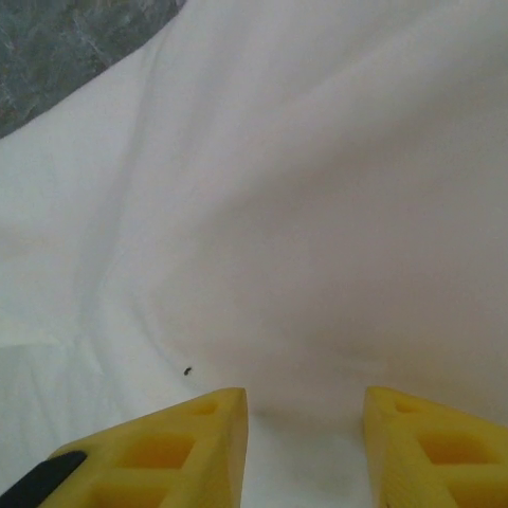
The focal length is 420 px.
how much the gripper must go left-right, up-down and front-back for touching the white cloth at pixel (310, 201)? No need to be exact. Answer in a sentence. Answer: The move that takes the tool tip to the white cloth at pixel (310, 201), in its own frame, is 0 cm to the right, 3 cm up and 5 cm forward.
